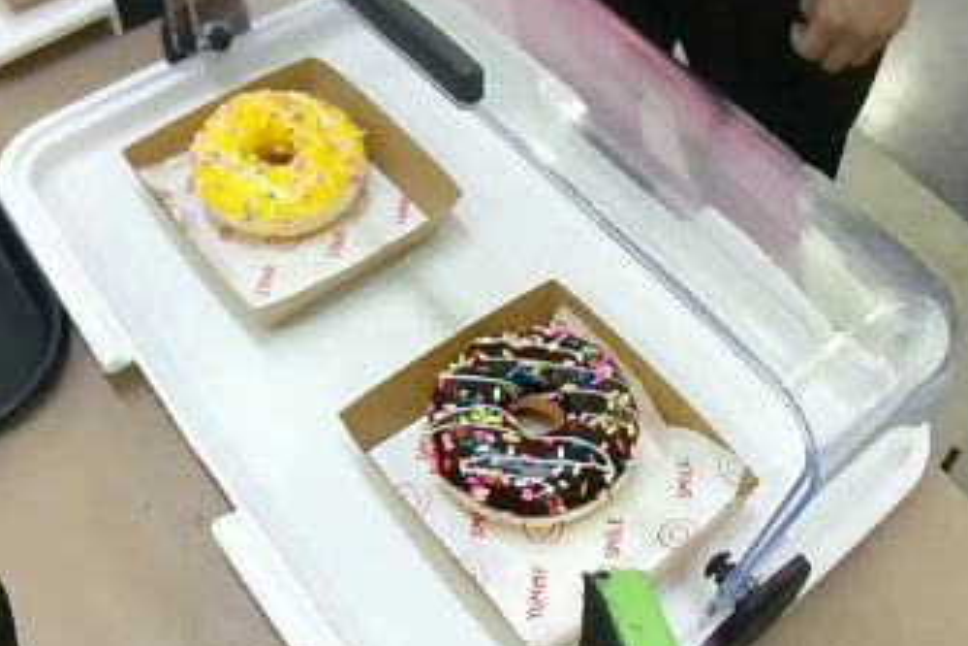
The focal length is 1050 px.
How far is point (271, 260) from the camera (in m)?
0.530
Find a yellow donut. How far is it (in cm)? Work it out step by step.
Position in the image: (277, 158)
Edge pixels: (193, 162), (364, 162)
Apparent size = 364 - 193 = 171 px
True size ≈ 8.9 cm
Distance = focal length · true size / apparent size = 1050 · 8.9 / 171 = 54.6 cm
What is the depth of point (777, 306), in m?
0.312
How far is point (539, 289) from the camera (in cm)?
48.2
